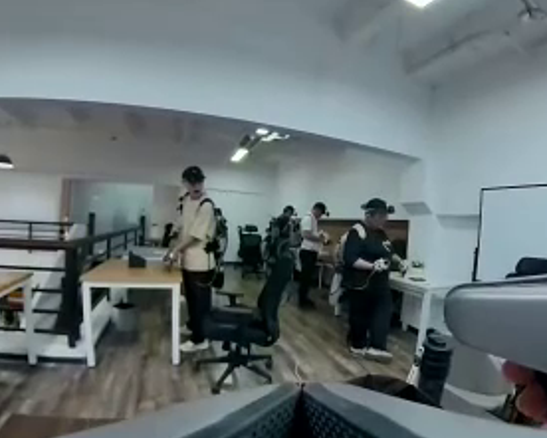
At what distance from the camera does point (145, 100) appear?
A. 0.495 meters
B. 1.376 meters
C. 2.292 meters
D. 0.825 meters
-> C. 2.292 meters
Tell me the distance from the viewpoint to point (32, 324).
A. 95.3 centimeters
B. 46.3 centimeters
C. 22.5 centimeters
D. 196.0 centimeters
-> D. 196.0 centimeters
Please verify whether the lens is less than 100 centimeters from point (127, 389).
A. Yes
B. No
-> B. No
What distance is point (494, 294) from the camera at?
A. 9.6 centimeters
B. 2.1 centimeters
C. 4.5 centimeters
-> A. 9.6 centimeters
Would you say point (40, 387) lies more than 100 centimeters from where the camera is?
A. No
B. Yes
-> B. Yes
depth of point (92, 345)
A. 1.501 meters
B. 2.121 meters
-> B. 2.121 meters
